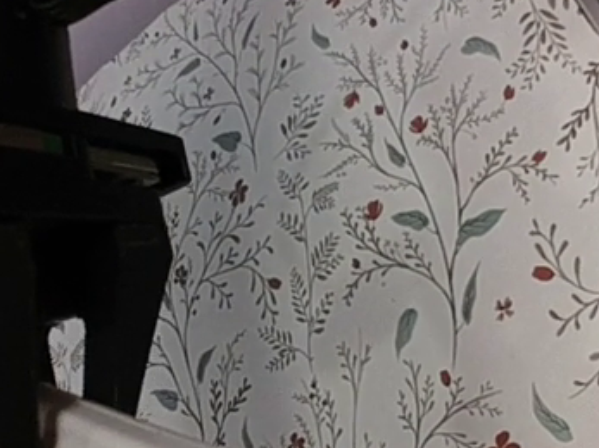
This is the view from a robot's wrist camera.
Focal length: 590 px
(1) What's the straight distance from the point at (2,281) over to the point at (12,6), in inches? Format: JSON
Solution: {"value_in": 2.6}
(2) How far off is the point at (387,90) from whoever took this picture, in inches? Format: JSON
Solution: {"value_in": 14.0}
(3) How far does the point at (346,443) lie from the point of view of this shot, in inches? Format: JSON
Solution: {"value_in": 11.9}
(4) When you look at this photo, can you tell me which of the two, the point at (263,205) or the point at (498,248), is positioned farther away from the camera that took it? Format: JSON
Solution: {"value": "point at (263,205)"}
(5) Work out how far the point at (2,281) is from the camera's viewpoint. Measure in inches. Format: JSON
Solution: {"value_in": 3.8}
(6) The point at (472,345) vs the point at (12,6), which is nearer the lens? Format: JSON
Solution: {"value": "point at (12,6)"}
